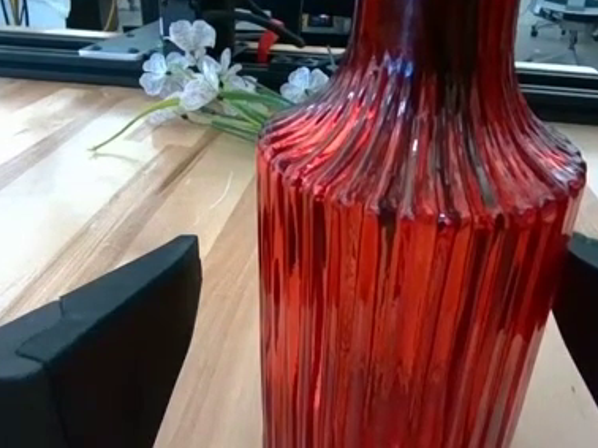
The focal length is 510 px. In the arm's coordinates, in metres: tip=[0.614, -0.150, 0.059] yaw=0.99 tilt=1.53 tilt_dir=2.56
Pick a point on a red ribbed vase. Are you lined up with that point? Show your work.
Red ribbed vase: pixel (420, 195)
Where the gripper would land, going straight down: below the picture
Offset right in the picture ~ 0.000 m
Offset up in the picture ~ -0.029 m (measured in the arm's xy plane; from this camera angle, the point appears above the landing spot)
Picture right, in the arm's axes = (cos(yaw), sin(yaw)) = (cos(0.99), sin(0.99)) = (0.549, 0.836)
Picture up, in the arm's axes = (-sin(yaw), cos(yaw)) = (-0.836, 0.549)
Move = offset right * picture right + offset up * picture up = 0.000 * (0.549, 0.836) + (-0.029) * (-0.836, 0.549) = (0.024, -0.016) m
Goal = tip + move = (0.614, -0.150) + (0.024, -0.016) = (0.638, -0.166) m
Distance to move = sqrt(0.024**2 + (-0.016)**2) = 0.029 m
Lined up (within 0.02 m)? 0.029 >= 0.02, so no
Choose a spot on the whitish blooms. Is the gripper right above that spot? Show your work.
Whitish blooms: pixel (198, 91)
Where the gripper would land, going straight down: below the picture
Offset right in the picture ~ -0.083 m
Offset up in the picture ~ 0.185 m
Picture right, in the arm's axes = (cos(yaw), sin(yaw)) = (cos(0.99), sin(0.99)) = (0.549, 0.836)
Picture up, in the arm's axes = (-sin(yaw), cos(yaw)) = (-0.836, 0.549)
Move = offset right * picture right + offset up * picture up = -0.083 * (0.549, 0.836) + 0.185 * (-0.836, 0.549) = (-0.200, 0.032) m
Goal = tip + move = (0.614, -0.150) + (-0.200, 0.032) = (0.414, -0.118) m
Distance to move = sqrt((-0.200)**2 + 0.032**2) = 0.203 m
Lined up (within 0.02 m)? 0.203 >= 0.02, so no
